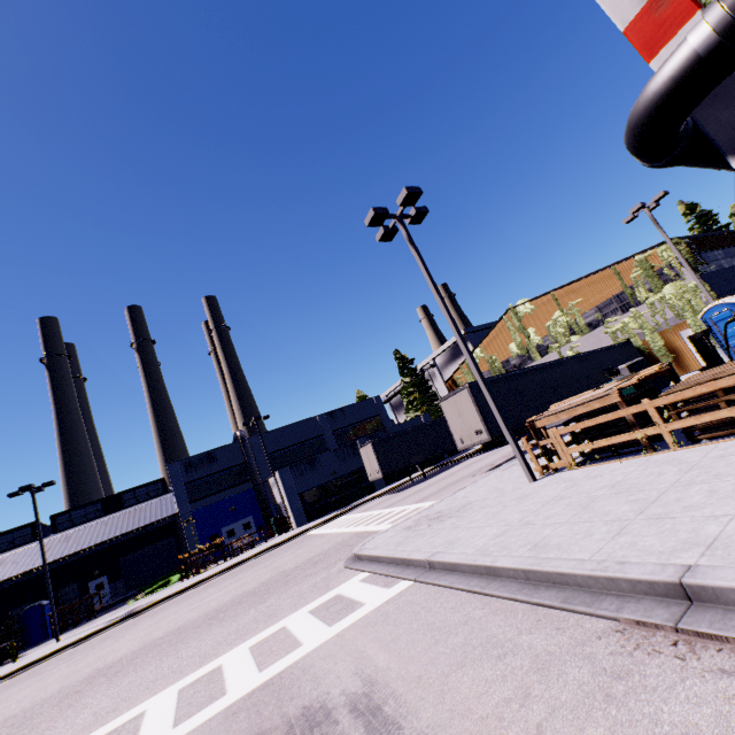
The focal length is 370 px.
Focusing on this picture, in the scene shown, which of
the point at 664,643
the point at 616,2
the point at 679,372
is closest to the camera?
the point at 664,643

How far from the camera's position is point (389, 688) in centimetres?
448

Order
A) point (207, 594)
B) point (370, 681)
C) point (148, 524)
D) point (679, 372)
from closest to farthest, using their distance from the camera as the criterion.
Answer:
point (370, 681), point (207, 594), point (679, 372), point (148, 524)

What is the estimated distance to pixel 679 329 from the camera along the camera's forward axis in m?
22.6

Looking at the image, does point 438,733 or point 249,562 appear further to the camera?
point 249,562

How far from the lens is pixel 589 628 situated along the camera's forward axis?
4.01 metres

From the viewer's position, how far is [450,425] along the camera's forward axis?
760 inches

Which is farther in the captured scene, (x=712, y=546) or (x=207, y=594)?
(x=207, y=594)

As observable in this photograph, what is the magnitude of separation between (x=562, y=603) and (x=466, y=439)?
14.1 metres

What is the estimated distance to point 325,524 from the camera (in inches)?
1052

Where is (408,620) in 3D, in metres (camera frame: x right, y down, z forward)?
(0.67, 4.16, 6.04)

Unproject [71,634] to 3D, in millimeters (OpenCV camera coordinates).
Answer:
(-20369, 18391, 25312)

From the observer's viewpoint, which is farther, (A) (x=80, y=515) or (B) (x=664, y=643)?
(A) (x=80, y=515)

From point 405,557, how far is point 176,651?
726cm

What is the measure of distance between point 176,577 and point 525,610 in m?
34.0

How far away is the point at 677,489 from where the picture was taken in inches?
232

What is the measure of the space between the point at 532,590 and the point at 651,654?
1.91m

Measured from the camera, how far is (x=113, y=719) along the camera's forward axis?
7285 mm

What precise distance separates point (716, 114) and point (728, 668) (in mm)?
9148

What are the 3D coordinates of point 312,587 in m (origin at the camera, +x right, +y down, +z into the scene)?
(-1.59, 6.42, 10.73)

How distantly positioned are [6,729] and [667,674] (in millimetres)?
15522

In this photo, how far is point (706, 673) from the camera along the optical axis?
2.92 metres

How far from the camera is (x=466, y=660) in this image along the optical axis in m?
4.37
